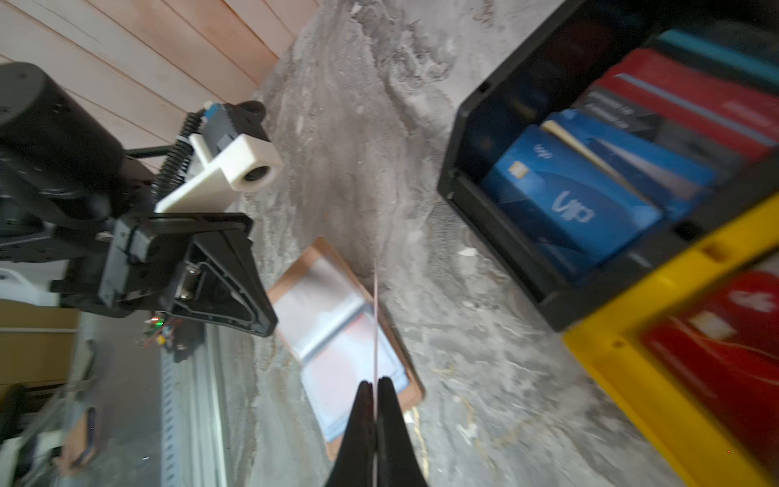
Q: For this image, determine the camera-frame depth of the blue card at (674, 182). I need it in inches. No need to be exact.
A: 6 inches
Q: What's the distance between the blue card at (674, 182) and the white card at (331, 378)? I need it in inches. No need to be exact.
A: 10 inches
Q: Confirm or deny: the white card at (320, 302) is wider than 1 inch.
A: Yes
